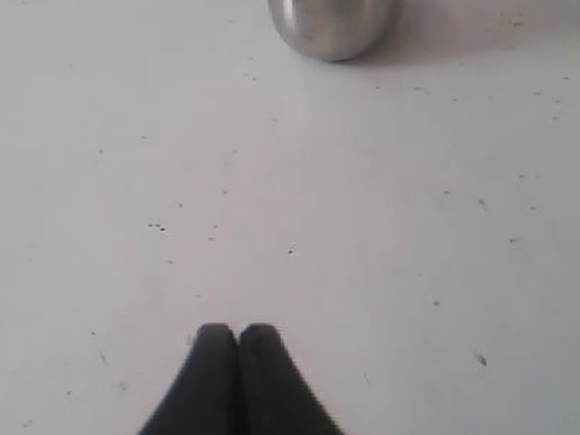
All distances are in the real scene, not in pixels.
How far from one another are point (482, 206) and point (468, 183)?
18 millimetres

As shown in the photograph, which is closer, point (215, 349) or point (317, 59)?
point (215, 349)

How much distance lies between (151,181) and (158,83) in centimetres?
10.0

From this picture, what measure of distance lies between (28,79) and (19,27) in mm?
82

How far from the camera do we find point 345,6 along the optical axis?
42.2 cm

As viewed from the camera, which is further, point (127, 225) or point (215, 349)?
point (127, 225)

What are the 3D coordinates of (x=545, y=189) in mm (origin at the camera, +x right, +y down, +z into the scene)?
(123, -14, 363)

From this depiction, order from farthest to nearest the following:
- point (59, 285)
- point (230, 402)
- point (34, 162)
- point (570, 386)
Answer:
point (34, 162) > point (59, 285) > point (570, 386) > point (230, 402)

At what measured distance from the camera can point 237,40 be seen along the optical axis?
1.616 ft

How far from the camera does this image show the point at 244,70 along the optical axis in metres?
0.464

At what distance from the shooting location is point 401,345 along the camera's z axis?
29.9cm

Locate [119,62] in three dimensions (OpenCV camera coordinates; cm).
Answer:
(-11.8, -10.8, 48.6)

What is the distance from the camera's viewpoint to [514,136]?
394mm

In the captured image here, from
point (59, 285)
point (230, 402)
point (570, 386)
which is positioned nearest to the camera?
point (230, 402)

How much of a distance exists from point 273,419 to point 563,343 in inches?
9.26

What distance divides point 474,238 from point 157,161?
6.92 inches

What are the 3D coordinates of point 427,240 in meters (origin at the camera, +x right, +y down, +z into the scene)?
(0.063, 0.010, 0.341)

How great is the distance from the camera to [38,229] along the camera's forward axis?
368 mm

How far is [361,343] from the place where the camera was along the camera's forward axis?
300mm

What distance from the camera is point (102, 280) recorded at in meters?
0.337

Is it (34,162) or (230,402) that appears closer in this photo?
(230,402)

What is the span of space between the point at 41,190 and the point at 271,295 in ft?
0.509

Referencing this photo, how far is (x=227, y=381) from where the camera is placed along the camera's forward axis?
0.097 meters
